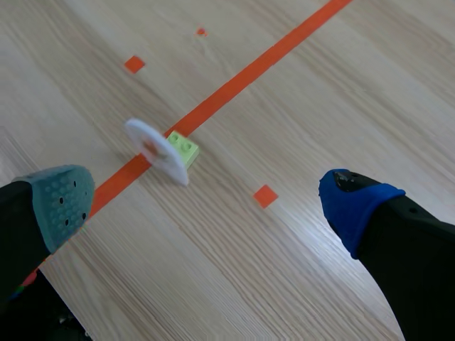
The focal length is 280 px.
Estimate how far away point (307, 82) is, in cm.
33.2
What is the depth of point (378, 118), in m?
0.32
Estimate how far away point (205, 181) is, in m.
0.29
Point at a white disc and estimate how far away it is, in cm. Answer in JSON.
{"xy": [165, 156], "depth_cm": 26.1}
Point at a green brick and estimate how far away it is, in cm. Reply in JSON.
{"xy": [187, 148], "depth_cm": 28.1}
